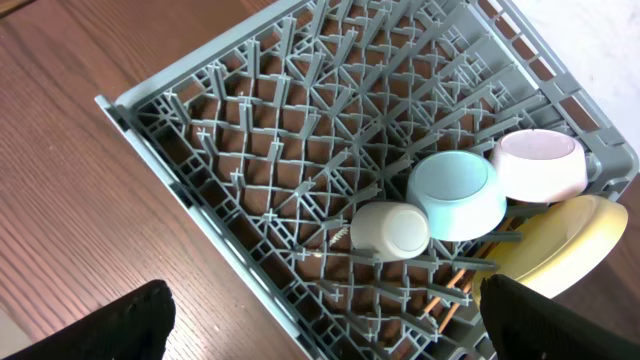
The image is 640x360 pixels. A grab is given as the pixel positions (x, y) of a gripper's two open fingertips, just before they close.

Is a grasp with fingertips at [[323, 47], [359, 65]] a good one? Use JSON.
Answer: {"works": false, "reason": "slips"}

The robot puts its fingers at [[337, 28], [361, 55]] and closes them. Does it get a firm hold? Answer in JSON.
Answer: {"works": true}

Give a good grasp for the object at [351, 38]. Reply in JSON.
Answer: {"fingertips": [[333, 39], [357, 51]]}

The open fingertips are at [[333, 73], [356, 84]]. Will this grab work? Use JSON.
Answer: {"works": false, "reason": "misses"}

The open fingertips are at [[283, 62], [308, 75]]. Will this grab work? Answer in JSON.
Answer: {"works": false, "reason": "finger_hits_object"}

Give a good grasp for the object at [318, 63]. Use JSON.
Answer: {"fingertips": [[302, 62], [326, 73]]}

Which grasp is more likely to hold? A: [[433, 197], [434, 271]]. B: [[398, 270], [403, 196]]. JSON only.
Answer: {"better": "B", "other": "misses"}

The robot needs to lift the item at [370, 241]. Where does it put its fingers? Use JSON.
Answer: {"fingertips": [[391, 270], [392, 194]]}

